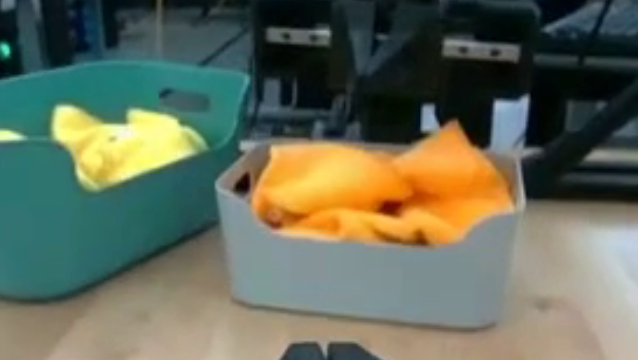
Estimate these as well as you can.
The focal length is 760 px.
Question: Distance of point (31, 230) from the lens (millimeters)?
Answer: 481

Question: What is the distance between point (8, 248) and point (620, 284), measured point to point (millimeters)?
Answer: 424

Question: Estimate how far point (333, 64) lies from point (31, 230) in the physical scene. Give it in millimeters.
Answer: 228

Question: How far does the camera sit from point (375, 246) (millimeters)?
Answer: 470

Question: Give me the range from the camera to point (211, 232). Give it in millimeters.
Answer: 631

